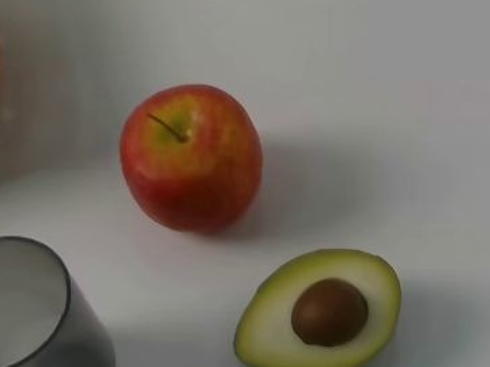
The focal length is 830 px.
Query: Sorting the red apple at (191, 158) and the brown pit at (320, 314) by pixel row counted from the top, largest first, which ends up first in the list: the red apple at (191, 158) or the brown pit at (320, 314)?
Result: the brown pit
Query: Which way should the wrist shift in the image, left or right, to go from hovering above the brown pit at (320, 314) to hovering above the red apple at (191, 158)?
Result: left
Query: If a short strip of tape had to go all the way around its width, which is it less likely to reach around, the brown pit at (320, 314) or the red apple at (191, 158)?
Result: the red apple
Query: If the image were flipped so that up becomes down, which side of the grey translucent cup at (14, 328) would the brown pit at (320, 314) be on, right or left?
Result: right
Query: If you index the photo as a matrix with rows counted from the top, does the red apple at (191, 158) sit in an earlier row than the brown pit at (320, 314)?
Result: yes
